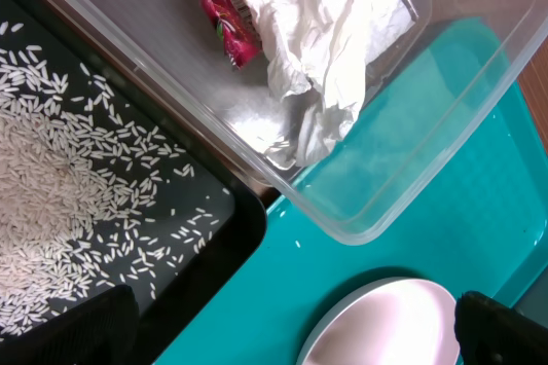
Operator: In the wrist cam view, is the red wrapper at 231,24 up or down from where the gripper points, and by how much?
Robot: Around 7.2 centimeters up, I think.
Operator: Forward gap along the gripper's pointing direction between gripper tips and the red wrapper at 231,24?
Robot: 11.2 centimeters or so.
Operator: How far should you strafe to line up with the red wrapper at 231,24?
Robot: Just about 3.1 centimeters left.
